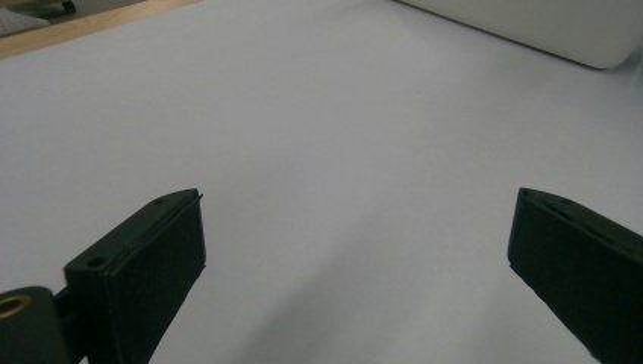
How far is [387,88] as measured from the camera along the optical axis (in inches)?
10.65

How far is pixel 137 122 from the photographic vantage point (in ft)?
0.754

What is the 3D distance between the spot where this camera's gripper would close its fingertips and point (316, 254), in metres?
0.062

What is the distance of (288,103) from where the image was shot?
25.1 centimetres

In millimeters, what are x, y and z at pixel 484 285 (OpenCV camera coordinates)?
(79, 50, 159)

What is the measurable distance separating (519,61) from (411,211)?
8.87 inches

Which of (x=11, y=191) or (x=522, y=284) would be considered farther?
(x=11, y=191)

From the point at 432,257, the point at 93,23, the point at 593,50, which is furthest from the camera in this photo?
the point at 93,23

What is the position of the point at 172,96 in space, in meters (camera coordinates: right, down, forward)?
(-0.115, -0.066, 0.251)

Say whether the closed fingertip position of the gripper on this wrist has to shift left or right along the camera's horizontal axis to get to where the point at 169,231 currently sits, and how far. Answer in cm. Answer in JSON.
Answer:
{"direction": "left", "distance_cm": 4.4}

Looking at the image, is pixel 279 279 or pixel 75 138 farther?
pixel 75 138

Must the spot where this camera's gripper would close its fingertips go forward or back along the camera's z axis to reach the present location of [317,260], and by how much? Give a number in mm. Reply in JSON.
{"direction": "forward", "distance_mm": 51}

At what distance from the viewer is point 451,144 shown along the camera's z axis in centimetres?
22.7

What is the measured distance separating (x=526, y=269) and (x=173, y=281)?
8.9 centimetres

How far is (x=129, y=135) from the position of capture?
220 millimetres

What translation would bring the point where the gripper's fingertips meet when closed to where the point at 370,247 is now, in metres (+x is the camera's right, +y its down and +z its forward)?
(0.016, 0.027, 0.057)

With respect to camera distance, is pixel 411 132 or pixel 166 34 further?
pixel 166 34

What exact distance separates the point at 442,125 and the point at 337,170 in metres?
0.093

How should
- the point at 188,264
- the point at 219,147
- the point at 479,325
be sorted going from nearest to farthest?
the point at 188,264, the point at 479,325, the point at 219,147

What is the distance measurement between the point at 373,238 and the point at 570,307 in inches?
4.10

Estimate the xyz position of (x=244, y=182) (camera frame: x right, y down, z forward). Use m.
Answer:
(-0.046, 0.000, 0.197)

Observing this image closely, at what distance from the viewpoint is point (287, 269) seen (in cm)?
16.1

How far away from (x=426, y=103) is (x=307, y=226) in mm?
149

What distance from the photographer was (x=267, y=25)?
1.110 ft

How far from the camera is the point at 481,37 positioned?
0.340 m

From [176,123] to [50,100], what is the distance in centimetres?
10.1

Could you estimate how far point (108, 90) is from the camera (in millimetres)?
253
